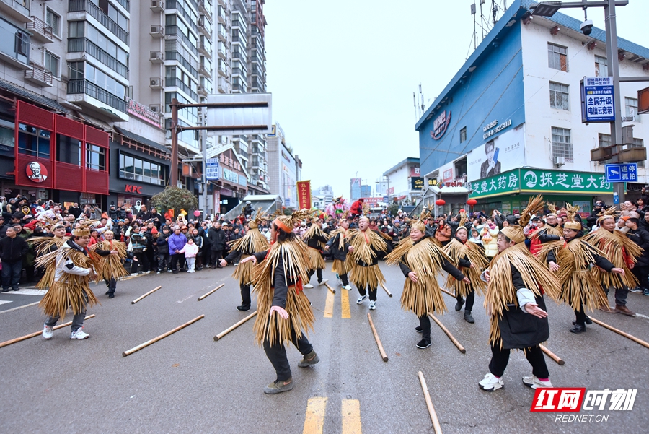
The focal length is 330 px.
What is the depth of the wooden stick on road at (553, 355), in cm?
387.7
